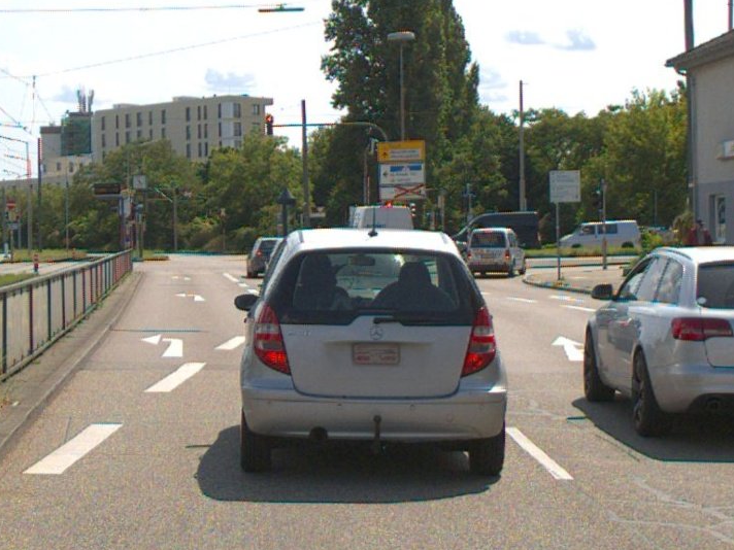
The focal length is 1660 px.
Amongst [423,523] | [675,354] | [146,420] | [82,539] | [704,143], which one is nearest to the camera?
[82,539]

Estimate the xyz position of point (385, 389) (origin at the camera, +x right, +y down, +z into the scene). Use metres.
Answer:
(0.10, 0.68, 10.39)

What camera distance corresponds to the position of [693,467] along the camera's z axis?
1186 centimetres

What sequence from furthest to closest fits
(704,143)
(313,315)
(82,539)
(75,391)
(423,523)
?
(704,143), (75,391), (313,315), (423,523), (82,539)

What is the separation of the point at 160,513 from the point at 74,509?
0.53 meters

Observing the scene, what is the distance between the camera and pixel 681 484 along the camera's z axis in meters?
10.9

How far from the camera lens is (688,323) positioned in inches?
497

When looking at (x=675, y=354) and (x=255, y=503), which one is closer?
(x=255, y=503)

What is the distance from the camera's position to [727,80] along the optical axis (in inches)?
2057

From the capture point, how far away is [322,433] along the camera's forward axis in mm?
10776

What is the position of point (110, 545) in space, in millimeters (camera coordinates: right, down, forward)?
(-1280, 1289, 8268)

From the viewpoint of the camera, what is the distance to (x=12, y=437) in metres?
11.8

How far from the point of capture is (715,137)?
53363mm

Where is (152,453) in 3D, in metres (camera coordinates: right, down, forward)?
(-1.53, 1.21, 11.77)

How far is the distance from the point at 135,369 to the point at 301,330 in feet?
30.1

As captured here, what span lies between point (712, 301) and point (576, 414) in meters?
2.69

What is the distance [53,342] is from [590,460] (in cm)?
1090

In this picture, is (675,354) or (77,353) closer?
(675,354)

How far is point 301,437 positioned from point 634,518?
208 cm

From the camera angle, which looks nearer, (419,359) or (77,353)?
(419,359)

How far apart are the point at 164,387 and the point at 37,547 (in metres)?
8.73

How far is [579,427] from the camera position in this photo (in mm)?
13983

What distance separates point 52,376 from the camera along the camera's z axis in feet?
56.2
